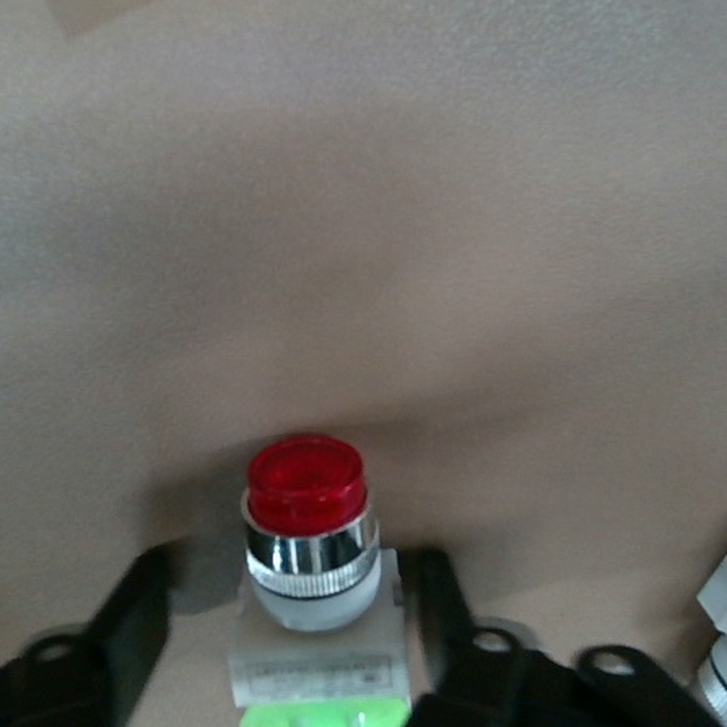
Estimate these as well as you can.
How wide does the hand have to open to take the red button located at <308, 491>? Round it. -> 1 inch
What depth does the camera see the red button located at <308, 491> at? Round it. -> 5 inches
